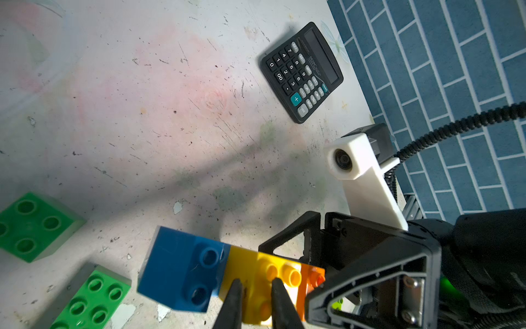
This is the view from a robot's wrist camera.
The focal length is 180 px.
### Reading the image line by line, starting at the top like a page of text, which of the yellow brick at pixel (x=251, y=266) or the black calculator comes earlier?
the black calculator

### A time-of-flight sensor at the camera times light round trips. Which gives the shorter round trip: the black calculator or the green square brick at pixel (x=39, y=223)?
the green square brick

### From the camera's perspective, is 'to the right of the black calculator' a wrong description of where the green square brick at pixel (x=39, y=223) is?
yes

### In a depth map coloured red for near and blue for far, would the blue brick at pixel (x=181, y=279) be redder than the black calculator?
yes

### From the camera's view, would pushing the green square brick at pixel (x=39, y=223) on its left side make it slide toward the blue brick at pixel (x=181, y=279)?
yes

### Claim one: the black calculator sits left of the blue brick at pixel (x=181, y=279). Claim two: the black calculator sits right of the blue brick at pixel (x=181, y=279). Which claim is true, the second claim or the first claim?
the second claim

